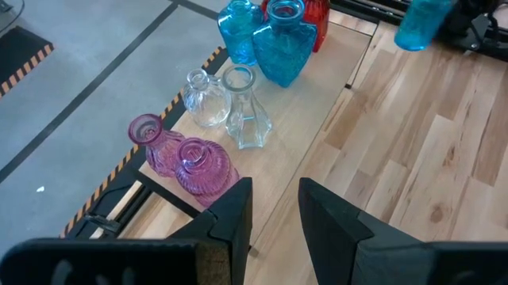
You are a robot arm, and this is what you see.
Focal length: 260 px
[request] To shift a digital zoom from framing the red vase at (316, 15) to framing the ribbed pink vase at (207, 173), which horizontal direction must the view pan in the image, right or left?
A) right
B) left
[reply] B) left
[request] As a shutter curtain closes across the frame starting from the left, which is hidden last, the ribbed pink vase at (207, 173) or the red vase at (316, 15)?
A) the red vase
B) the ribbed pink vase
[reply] A) the red vase
